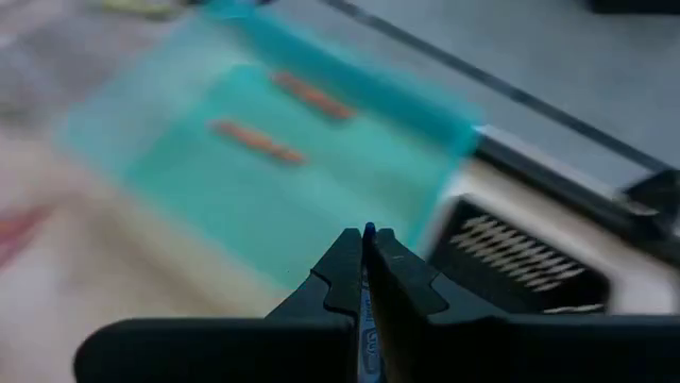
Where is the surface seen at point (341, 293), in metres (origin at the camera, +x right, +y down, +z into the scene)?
(0.001, 0.020, 0.066)

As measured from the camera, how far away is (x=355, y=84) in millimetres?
309

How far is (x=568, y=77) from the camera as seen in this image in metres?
1.556

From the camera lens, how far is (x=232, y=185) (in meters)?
0.289

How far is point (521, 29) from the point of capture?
1.694 metres

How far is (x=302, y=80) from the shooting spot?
0.338m

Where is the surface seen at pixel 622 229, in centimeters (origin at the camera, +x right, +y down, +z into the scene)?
(22.7, 3.2, 27.3)

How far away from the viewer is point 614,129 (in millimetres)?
1427

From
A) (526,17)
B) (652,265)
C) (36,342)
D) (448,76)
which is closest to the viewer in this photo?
(36,342)

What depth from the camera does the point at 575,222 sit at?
0.285 m

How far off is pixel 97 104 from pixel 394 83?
27.5 cm

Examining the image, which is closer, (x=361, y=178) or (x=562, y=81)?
(x=361, y=178)

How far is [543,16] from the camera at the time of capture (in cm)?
174.3

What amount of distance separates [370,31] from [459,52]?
42.9cm

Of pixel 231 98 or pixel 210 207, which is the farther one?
pixel 231 98

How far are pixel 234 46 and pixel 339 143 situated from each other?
6.41 inches

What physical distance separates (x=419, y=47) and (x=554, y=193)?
1488mm
